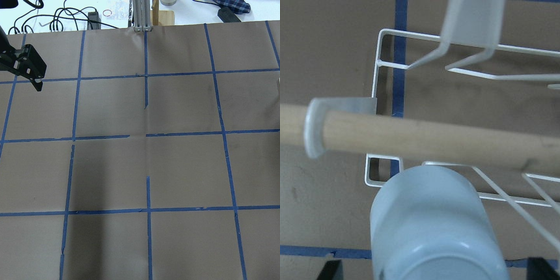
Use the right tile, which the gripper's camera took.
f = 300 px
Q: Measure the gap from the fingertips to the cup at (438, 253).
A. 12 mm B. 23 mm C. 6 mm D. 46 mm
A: D.
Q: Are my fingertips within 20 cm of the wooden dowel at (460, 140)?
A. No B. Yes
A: B.
